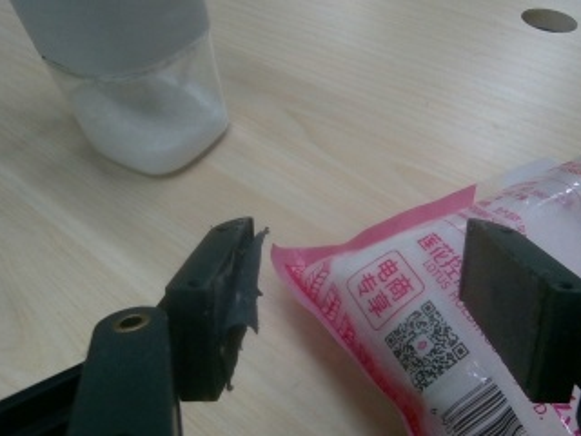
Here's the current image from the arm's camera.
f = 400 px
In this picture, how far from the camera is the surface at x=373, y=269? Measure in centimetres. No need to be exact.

Around 15 centimetres.

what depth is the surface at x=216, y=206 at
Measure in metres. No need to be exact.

Roughly 0.22 metres.

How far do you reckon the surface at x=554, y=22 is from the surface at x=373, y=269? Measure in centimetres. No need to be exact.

Somewhere around 36 centimetres.

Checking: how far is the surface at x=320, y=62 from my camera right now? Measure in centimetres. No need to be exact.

Maybe 32 centimetres.

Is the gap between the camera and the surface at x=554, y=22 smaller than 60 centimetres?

yes

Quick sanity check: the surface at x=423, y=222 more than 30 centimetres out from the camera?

no

